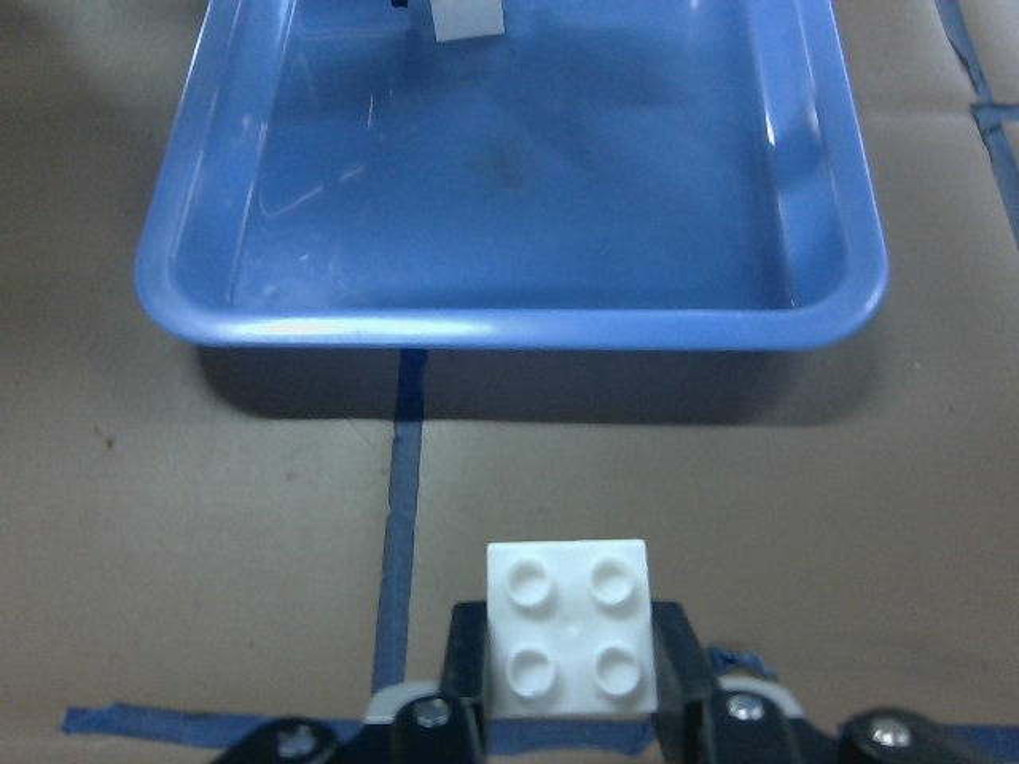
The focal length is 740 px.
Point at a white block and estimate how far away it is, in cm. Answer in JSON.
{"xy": [570, 653], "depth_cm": 14.3}
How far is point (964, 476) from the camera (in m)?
0.250
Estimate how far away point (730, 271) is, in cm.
28.9
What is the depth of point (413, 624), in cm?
23.8
